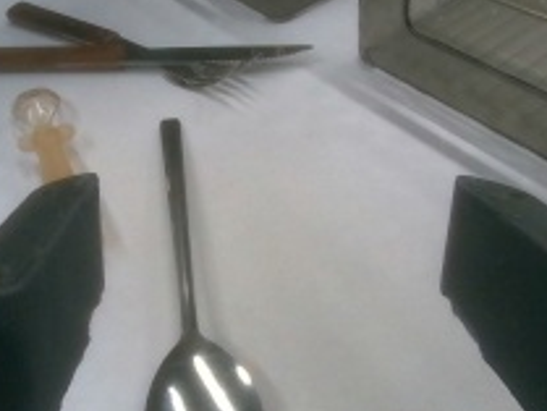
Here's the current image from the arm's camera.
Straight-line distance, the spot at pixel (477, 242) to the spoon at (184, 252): fourteen centimetres.
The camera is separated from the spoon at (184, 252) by twenty-two centimetres.
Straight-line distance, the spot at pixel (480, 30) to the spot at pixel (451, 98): seven centimetres.
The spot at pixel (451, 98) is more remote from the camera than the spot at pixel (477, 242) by seventeen centimetres.
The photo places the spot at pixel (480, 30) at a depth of thirty centimetres.
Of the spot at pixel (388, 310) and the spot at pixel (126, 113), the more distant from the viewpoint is the spot at pixel (126, 113).
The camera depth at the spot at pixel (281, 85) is twenty-nine centimetres.
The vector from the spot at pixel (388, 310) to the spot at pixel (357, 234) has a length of three centimetres.
